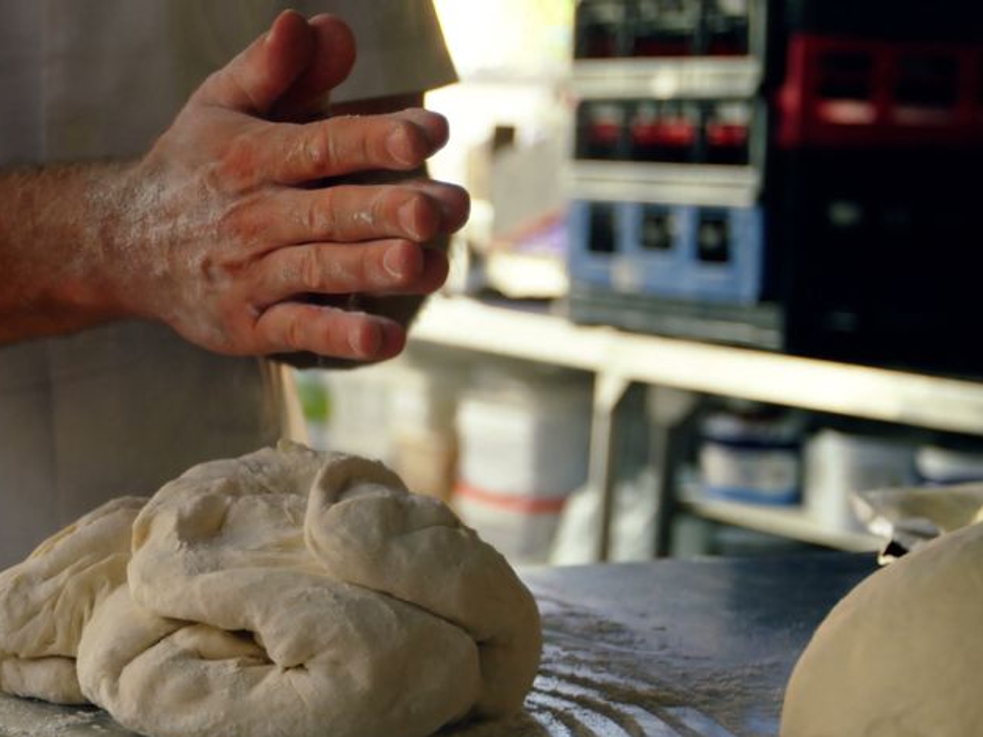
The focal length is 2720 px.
[INFO] measured depth of the black crate at (902, 255) (feet): 10
[INFO] measured depth of the white plastic container at (522, 459) (feet): 12
[INFO] measured depth of the red crate at (894, 94) (feet): 10
[INFO] measured depth of the spot at pixel (966, 68) (feet): 10
[INFO] measured depth of the spot at pixel (813, 708) (feet): 5
[INFO] measured depth of the spot at pixel (778, 30) (feet): 10
